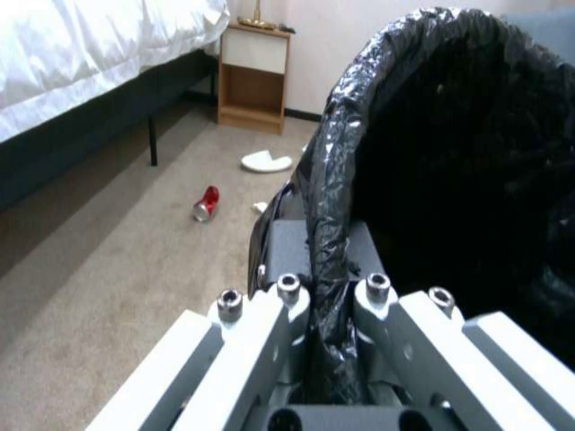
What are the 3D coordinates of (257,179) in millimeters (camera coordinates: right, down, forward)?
(-133, -117, 1317)

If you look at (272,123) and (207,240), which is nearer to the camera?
(207,240)

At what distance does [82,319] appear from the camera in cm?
65.8

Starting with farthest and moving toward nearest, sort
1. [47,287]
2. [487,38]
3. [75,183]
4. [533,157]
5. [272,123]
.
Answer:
[272,123] → [75,183] → [47,287] → [533,157] → [487,38]

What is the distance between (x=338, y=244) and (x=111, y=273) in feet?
2.76

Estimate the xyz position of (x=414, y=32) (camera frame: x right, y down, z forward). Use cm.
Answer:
(5.3, -5.7, 12.1)

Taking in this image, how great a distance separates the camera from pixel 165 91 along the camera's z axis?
1.22 meters

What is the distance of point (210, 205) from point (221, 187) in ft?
0.70

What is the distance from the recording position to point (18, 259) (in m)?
0.75

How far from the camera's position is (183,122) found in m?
1.72

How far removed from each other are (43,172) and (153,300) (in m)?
0.33

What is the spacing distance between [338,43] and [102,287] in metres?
1.81

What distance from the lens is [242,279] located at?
2.742ft

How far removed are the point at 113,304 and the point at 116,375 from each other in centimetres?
16.4

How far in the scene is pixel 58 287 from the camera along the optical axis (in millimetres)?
712

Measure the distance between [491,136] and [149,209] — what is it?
1.03 metres

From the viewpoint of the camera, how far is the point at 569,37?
4.423ft

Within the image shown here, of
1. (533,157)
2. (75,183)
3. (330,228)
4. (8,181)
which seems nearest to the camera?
(330,228)

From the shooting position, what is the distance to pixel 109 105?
0.85 meters

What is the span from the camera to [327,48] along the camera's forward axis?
2.01 m

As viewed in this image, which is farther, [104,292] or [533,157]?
[104,292]

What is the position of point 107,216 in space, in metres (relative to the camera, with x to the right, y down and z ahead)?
(-0.587, 0.006, 0.947)
